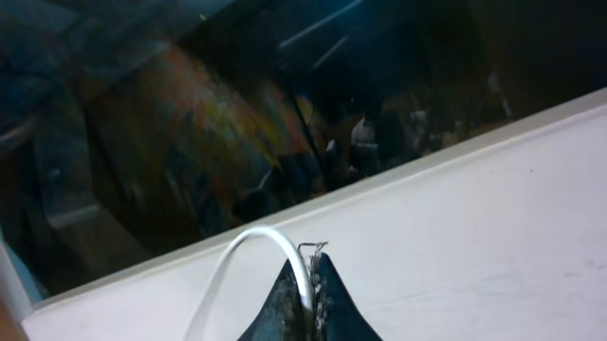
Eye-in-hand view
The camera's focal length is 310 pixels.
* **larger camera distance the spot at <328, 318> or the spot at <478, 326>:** the spot at <478, 326>
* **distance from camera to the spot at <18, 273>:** 925 millimeters
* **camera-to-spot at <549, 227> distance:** 483 millimeters
